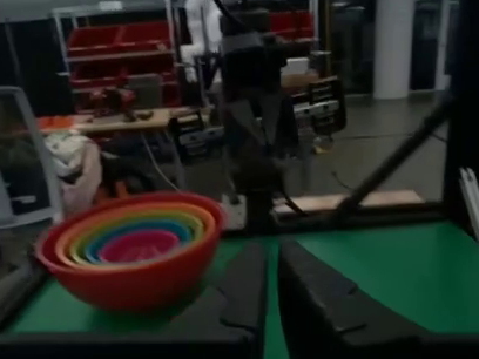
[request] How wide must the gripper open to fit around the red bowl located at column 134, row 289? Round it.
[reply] 21 centimeters
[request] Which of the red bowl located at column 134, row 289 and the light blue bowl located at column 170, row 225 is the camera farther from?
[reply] the light blue bowl
